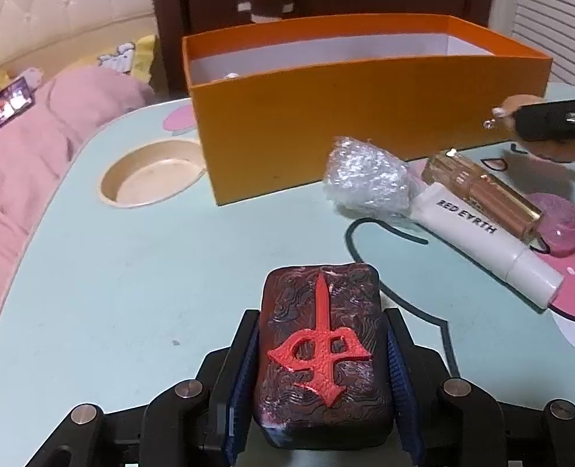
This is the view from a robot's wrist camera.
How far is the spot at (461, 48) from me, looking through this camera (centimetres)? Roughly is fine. 27 centimetres
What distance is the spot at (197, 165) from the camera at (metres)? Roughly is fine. 0.23 metres
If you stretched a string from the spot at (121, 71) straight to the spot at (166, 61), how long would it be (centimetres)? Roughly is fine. 13 centimetres
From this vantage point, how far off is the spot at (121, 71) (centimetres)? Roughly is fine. 60 centimetres
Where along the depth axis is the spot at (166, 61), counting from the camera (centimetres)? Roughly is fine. 70 centimetres
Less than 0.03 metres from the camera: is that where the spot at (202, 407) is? No
